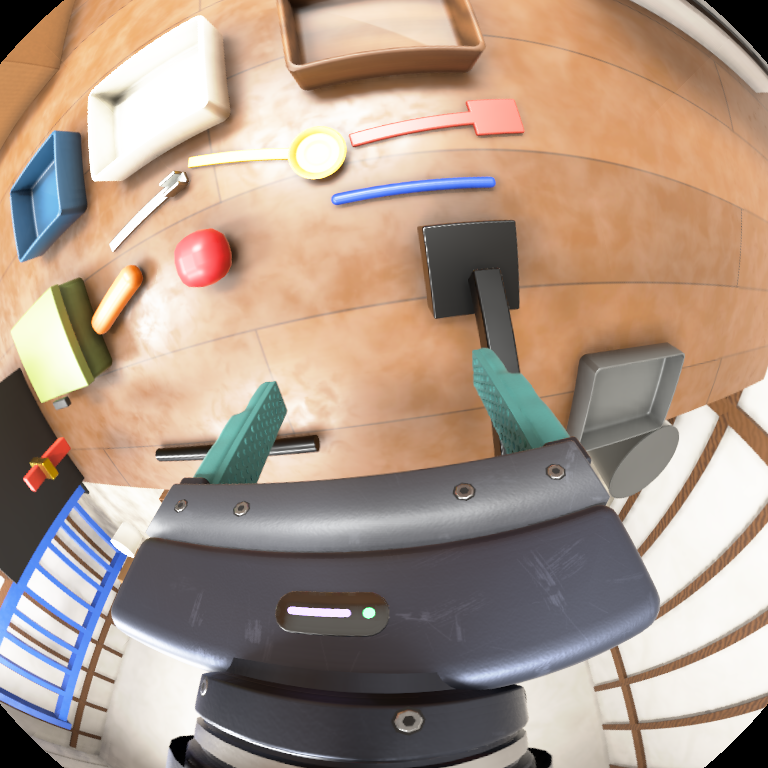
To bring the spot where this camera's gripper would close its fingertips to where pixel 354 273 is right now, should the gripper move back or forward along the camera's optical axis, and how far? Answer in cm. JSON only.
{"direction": "forward", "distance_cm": 11.7}

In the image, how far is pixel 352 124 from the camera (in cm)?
19.7

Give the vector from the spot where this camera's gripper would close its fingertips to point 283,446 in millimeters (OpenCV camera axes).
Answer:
(-118, 78, 197)

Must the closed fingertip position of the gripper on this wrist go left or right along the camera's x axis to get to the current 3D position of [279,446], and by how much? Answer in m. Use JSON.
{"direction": "left", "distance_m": 0.124}

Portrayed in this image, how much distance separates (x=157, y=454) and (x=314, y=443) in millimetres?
274

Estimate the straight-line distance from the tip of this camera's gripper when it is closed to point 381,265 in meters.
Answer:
0.157

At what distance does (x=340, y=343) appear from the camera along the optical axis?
0.305 meters

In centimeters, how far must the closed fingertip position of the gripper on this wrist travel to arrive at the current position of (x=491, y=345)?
9.7

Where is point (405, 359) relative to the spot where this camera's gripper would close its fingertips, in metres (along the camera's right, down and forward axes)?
(0.027, -0.025, 0.162)

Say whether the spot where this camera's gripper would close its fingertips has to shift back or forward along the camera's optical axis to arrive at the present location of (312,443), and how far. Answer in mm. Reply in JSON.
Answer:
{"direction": "forward", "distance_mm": 194}

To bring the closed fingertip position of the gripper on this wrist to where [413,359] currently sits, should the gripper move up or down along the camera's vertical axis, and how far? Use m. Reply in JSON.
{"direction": "up", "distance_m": 0.025}

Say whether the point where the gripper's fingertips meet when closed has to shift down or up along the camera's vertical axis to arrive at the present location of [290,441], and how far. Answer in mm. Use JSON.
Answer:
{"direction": "down", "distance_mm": 71}

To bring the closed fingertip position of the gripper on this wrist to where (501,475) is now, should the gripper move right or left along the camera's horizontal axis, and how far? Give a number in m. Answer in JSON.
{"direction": "right", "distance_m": 0.030}

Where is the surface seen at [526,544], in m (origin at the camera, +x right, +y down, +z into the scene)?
(0.024, 0.028, 0.043)

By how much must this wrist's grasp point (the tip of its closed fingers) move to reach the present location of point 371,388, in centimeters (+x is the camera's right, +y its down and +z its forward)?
(-0.9, 0.6, 17.9)

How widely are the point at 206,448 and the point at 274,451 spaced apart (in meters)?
0.111

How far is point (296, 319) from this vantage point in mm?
291

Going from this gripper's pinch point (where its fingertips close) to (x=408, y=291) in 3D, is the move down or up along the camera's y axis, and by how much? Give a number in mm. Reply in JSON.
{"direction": "up", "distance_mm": 87}

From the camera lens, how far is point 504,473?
5.9 centimetres
